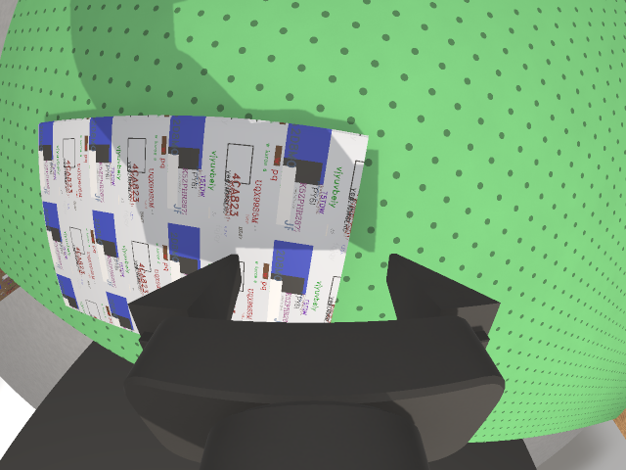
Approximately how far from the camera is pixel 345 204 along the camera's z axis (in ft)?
0.486

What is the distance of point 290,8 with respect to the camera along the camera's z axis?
123 mm

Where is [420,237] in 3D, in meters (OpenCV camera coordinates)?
(0.068, 0.002, 0.169)

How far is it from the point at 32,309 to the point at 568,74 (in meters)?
2.597

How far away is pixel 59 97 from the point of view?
0.138 meters

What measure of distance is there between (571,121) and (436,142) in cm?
12.2

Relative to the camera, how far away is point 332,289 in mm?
167

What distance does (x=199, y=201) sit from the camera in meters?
0.151

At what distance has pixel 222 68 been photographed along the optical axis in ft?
0.450

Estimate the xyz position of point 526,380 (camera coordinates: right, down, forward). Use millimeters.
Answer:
(242, 164, 224)

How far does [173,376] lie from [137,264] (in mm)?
145

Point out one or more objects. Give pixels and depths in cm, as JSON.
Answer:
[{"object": "book", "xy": [199, 210], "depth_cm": 15.2}]

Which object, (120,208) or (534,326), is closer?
(120,208)

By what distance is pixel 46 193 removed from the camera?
15.1 centimetres

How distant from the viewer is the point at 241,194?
148mm

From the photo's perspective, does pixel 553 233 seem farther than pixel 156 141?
Yes

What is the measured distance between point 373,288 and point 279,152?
106 millimetres
